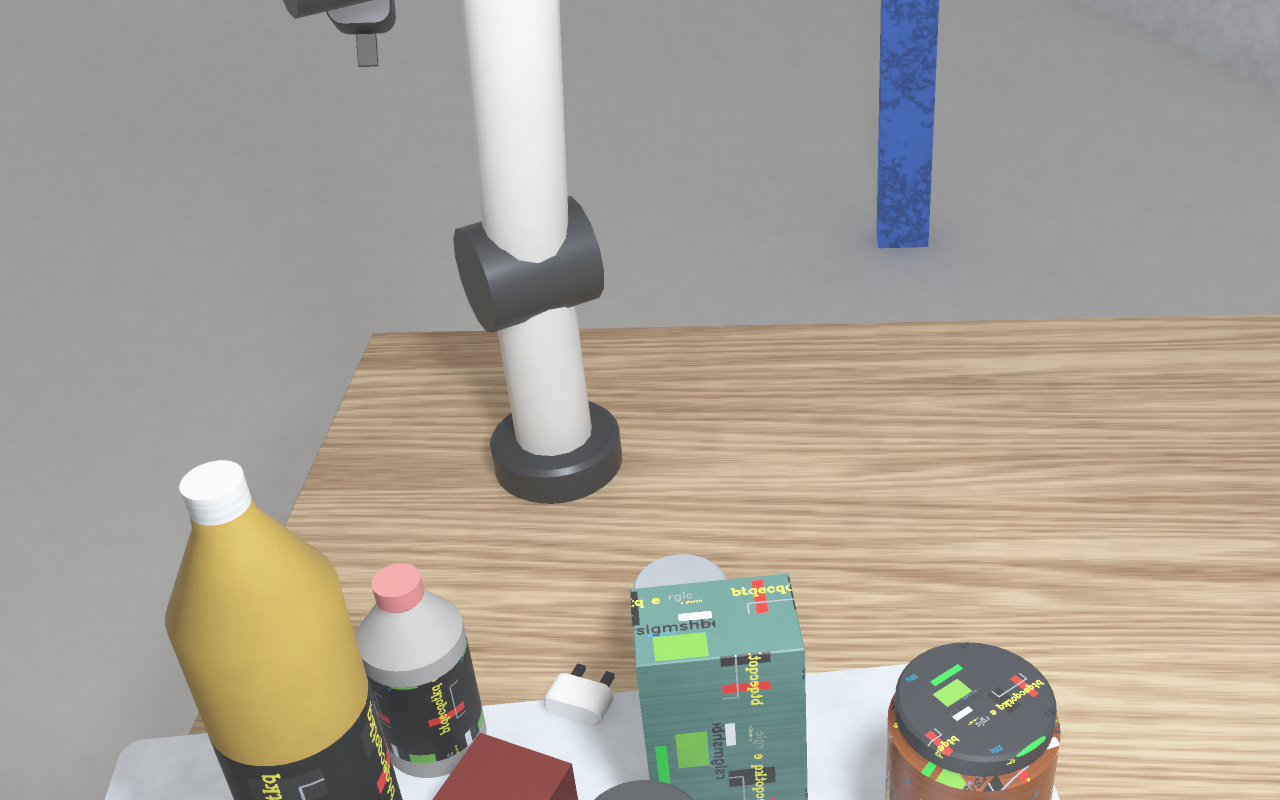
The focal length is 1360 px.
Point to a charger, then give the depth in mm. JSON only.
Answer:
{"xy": [580, 696], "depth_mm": 908}

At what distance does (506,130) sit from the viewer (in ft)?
2.986

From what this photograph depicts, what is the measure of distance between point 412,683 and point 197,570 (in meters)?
0.212

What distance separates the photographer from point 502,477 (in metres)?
1.114

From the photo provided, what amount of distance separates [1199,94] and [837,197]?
1078 mm

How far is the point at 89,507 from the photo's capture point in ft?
8.291

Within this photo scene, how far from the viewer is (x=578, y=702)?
0.904 metres

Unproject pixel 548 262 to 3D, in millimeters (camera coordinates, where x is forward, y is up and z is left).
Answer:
(997, 101, 67)

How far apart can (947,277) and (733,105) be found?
3.506ft

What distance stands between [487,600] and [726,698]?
0.307 metres

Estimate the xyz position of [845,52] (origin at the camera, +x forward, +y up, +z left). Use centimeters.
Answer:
(399.0, 101.9, -60.2)

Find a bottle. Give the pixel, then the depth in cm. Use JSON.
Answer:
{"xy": [272, 653], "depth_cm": 66.5}

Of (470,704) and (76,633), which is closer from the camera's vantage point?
(470,704)

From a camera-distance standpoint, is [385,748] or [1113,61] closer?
[385,748]

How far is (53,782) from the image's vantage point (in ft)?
6.557

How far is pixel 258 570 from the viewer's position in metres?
0.661

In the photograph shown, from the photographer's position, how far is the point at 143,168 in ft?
12.283

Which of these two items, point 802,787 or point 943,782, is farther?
point 802,787

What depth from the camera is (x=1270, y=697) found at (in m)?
0.885
